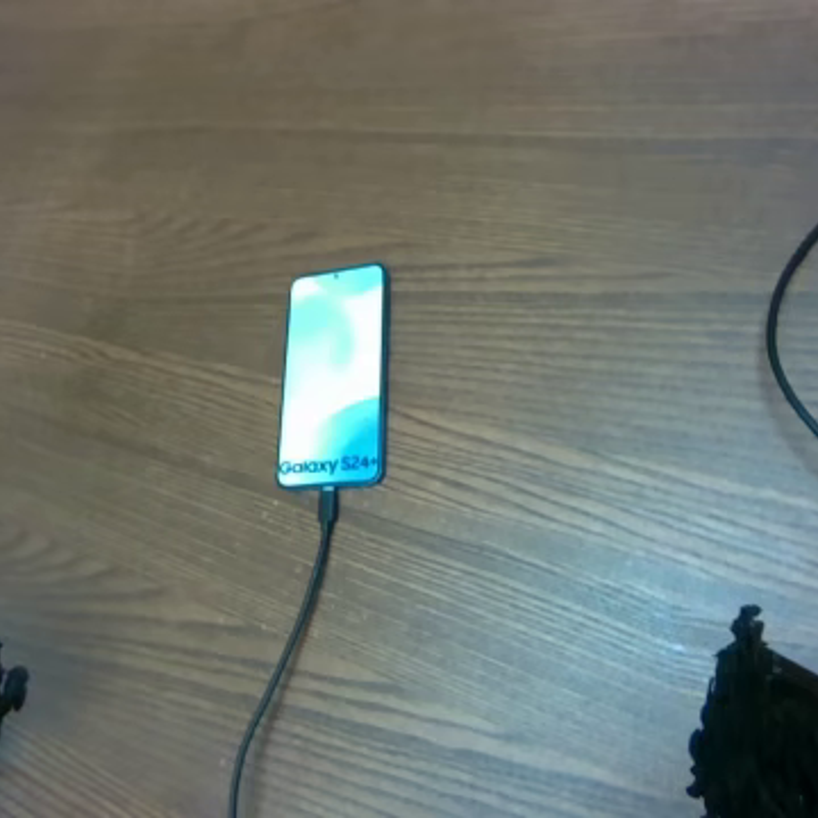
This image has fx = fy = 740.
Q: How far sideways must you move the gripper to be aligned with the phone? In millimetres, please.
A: Left: 18 mm
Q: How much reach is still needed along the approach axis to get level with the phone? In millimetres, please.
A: Roughly 405 mm
